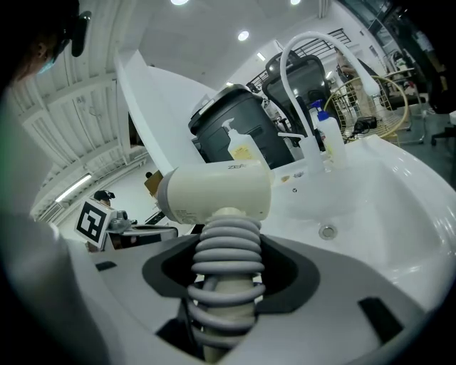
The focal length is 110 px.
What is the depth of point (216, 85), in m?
3.989
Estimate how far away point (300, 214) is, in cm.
35.9
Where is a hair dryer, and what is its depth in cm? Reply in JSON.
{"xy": [217, 193], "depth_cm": 10.5}
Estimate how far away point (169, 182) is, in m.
0.110
